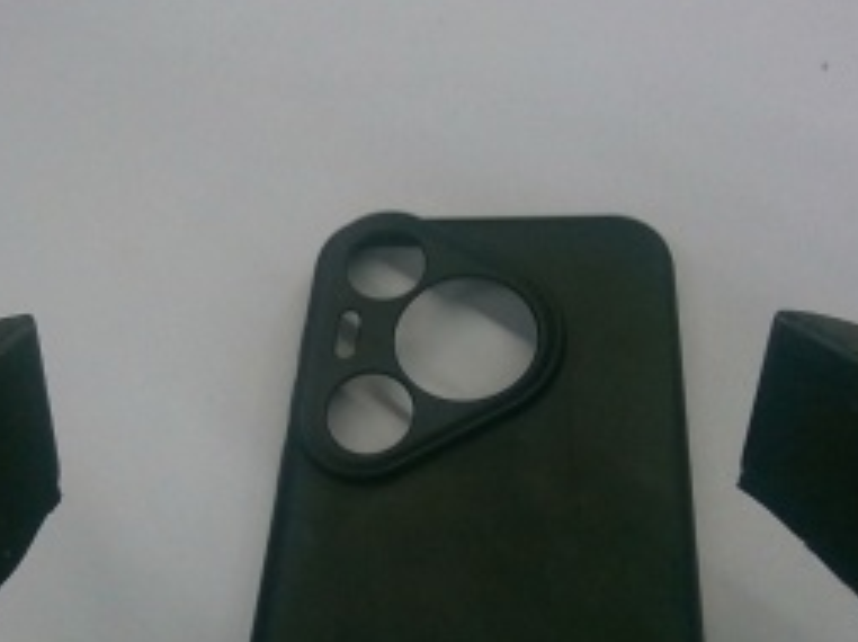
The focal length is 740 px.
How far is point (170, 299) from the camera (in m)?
0.185
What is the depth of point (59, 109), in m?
0.230
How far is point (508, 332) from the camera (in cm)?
15.7
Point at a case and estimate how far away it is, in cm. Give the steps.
Position in the image: (494, 528)
Edges: (278, 488), (690, 488)
Size in the image = 690 - 278 = 412 px
Real size ≈ 7.6 cm
Distance = focal length × real size / size in the image = 740 × 7.6 / 412 = 13.7 cm
